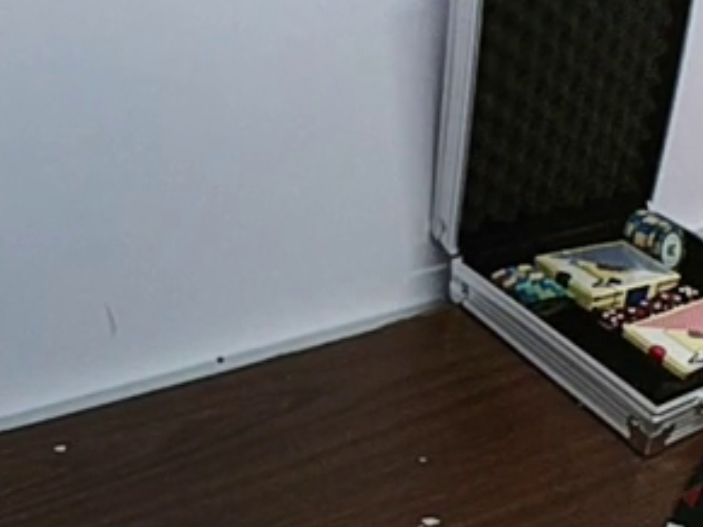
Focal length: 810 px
nearer item, point x=143, y=373 vs point x=61, y=44: Point x=61, y=44.
nearer item, point x=506, y=409 vs point x=293, y=506: Point x=293, y=506.
nearer item, point x=655, y=192 vs point x=684, y=358: Point x=684, y=358.
camera-to-point x=100, y=446 distance: 44.0 cm.
point x=506, y=409 to point x=655, y=192 straight line: 31.8 cm.
direct distance point x=61, y=44–point x=100, y=446: 22.8 cm.
